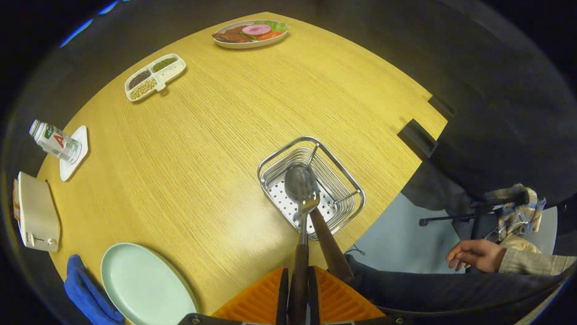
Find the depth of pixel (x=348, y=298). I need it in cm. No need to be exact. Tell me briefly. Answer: I'd estimate 8 centimeters.
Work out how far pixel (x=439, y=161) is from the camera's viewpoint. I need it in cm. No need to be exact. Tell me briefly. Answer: It's 114 centimeters away.
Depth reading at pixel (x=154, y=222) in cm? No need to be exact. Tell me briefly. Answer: Roughly 26 centimeters from the viewpoint.
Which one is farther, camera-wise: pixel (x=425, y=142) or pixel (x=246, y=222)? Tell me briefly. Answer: That would be pixel (x=425, y=142).
